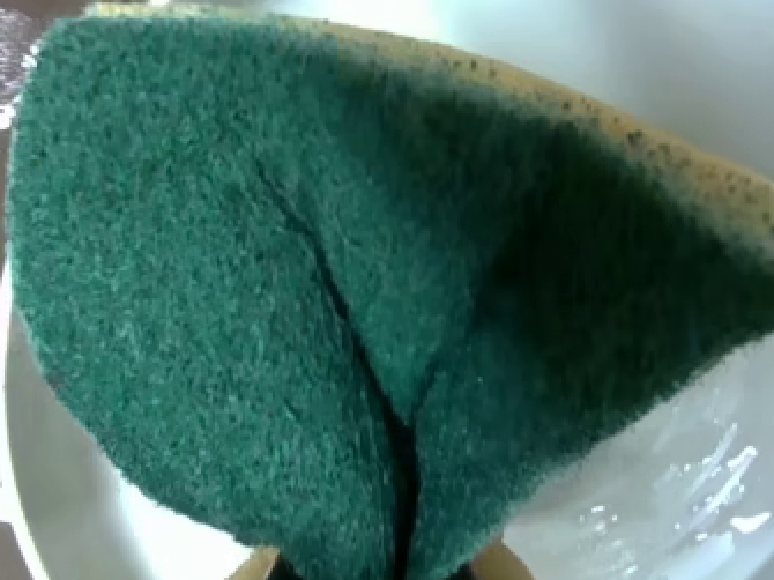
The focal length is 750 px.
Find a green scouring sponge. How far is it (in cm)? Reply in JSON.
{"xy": [382, 271], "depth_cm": 6.6}
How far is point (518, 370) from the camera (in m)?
0.065
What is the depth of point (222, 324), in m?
0.068
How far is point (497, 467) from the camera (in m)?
0.066
